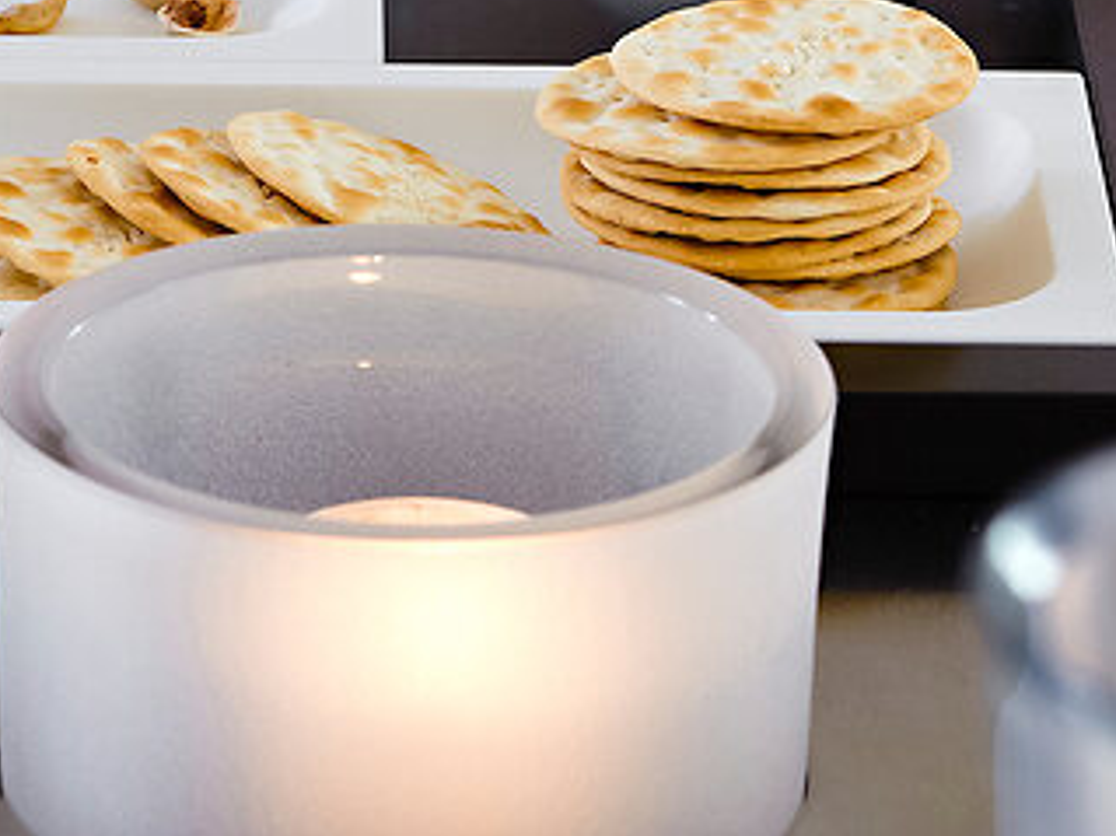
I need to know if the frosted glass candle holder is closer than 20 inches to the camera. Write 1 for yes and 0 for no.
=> 0
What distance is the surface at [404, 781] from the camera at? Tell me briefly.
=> Roughly 39.4 inches.
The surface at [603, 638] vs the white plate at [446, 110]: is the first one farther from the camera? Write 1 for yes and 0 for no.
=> 0
